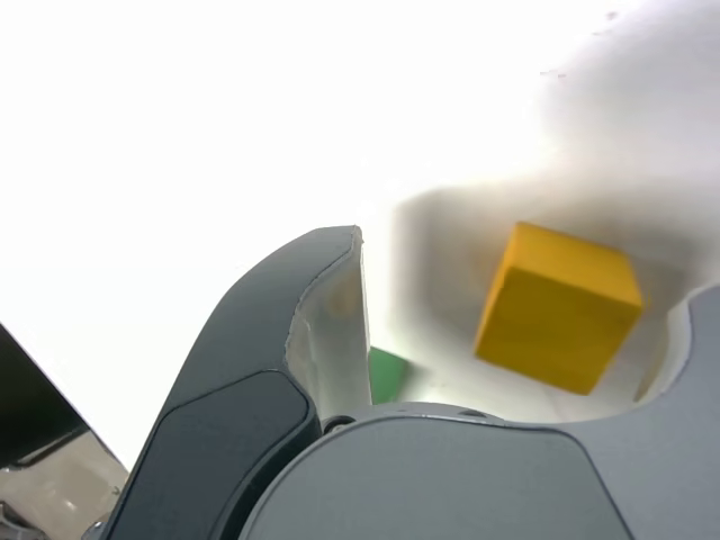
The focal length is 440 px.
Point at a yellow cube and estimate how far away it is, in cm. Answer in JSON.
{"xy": [564, 306], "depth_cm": 13.7}
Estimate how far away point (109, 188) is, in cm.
24.3
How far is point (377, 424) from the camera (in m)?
0.06
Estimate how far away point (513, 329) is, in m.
0.15
